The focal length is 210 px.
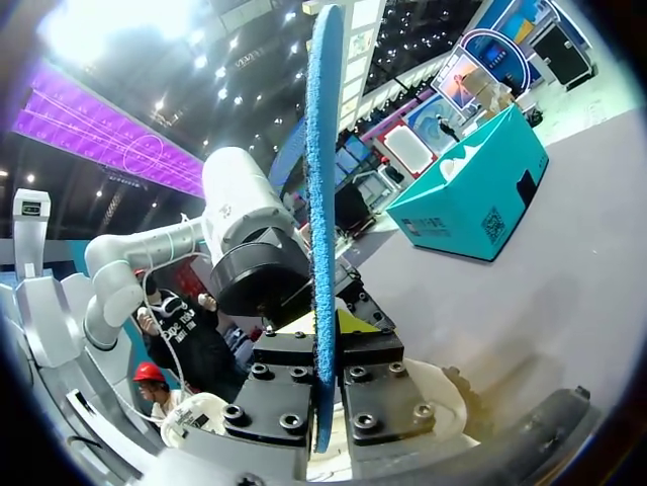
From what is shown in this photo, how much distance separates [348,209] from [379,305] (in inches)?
272.05

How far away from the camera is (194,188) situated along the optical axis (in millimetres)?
6449

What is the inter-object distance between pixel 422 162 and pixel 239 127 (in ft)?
20.688

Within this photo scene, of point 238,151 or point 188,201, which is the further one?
point 188,201

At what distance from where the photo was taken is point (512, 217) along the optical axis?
248 mm

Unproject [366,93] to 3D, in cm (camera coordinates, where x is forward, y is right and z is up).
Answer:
(701.1, 149.6, 542.1)

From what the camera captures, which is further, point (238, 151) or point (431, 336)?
point (238, 151)

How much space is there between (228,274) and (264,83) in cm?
700.5

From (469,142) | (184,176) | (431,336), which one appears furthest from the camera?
(184,176)

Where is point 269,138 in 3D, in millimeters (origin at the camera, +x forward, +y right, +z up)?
(7037, -2125, 3421)

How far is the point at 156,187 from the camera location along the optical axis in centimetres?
510.4

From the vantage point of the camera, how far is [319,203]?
0.065 meters

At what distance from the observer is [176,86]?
346.0cm

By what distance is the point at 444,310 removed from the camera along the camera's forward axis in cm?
26.9

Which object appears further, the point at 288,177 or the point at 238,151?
the point at 288,177

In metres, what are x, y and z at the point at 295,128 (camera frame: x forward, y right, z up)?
(7.182, -1.194, 3.852)

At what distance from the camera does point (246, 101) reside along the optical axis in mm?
5338

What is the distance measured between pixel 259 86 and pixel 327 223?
704.4cm

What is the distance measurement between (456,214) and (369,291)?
1.248 ft

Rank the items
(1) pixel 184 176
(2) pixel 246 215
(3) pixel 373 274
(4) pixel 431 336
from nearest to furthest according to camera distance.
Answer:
(2) pixel 246 215
(4) pixel 431 336
(3) pixel 373 274
(1) pixel 184 176

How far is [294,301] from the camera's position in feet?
0.624

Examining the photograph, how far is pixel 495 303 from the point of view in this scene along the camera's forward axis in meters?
0.191

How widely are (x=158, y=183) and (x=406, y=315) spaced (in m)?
7.499
